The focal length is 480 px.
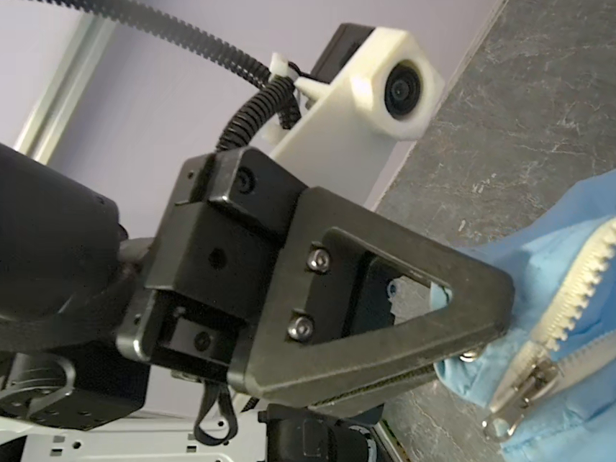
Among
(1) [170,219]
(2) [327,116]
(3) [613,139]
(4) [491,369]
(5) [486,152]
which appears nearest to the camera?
(4) [491,369]

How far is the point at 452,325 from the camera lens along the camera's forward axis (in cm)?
12.1

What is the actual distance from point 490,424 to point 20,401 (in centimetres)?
21.0

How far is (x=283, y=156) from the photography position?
0.617 ft

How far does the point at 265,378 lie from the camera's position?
0.14 meters

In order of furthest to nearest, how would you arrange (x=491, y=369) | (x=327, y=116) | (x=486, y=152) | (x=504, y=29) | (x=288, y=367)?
(x=504, y=29)
(x=486, y=152)
(x=327, y=116)
(x=288, y=367)
(x=491, y=369)

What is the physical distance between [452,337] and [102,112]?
58.2 cm

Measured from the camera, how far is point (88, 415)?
233mm

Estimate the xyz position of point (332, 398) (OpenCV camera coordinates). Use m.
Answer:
(0.009, 0.050, 0.152)

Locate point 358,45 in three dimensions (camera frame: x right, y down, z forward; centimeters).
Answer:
(2.3, -6.9, 20.4)

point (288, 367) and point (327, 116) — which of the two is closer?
point (288, 367)

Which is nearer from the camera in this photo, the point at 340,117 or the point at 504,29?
the point at 340,117

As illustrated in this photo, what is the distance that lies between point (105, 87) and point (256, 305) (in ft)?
1.71

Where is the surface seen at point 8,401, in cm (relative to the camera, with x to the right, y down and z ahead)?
(-12.6, 7.1, 23.9)

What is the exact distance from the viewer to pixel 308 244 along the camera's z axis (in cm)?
15.7

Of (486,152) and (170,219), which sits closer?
(170,219)

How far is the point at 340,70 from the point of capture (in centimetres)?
20.7

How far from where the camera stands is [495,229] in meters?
0.53

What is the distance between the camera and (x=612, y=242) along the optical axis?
0.342 feet

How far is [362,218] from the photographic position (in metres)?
0.15

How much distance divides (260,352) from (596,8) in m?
0.58

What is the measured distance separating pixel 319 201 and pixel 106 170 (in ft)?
1.77

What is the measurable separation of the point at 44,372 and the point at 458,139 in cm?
54.4
